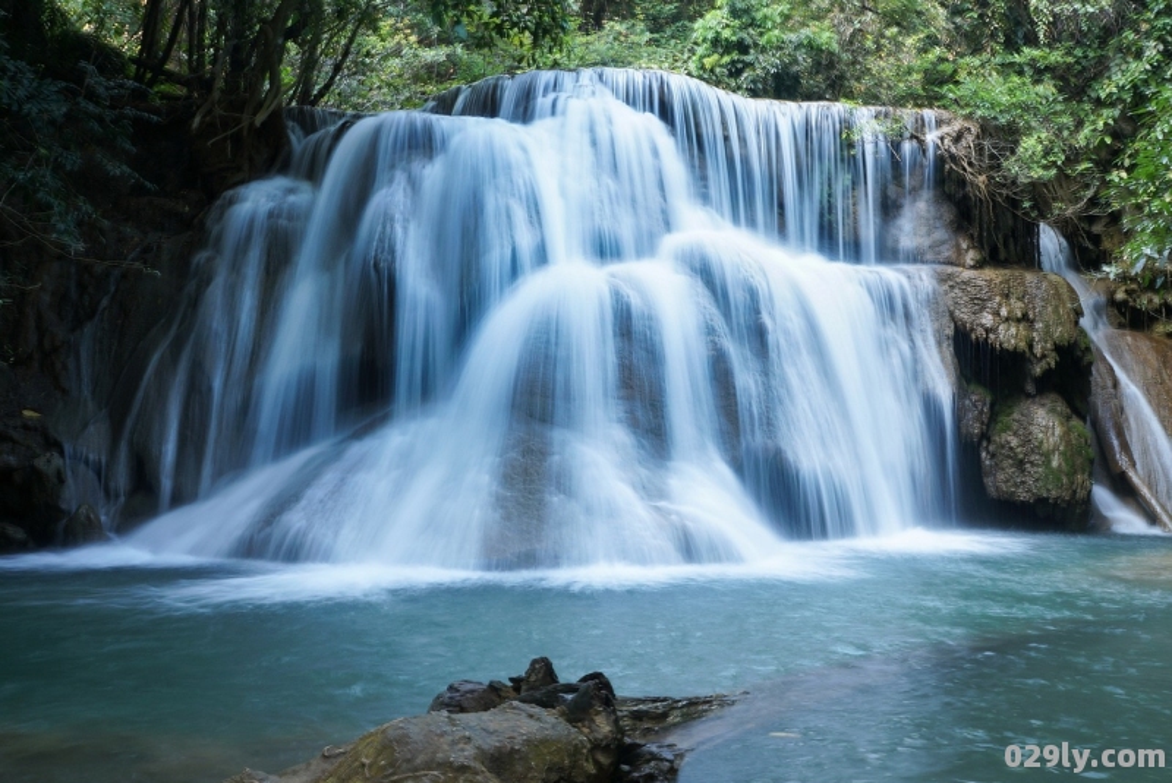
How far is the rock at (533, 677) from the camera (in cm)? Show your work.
Endpoints: (509, 681), (553, 666)
Real size: about 18.2 cm
Size in the image = sqrt((553 - 509)^2 + (681 - 666)^2) = 46 px
Focal length: about 1040 px
Depth = focal length * real size / size in the image = 1040 * 18.2 / 46 = 411.5 cm
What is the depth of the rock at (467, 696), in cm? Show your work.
Endpoints: (435, 697), (515, 696)
Real size: about 30.1 cm
Size in the image = sqrt((515 - 435)^2 + (697 - 696)^2) = 80 px
Depth = focal length * real size / size in the image = 1040 * 30.1 / 80 = 391.3 cm
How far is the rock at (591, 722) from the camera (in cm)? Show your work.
Endpoints: (597, 676), (606, 780)
Real size: about 36.3 cm
Size in the image = sqrt((606 - 597)^2 + (780 - 676)^2) = 104 px
Depth = focal length * real size / size in the image = 1040 * 36.3 / 104 = 363.0 cm
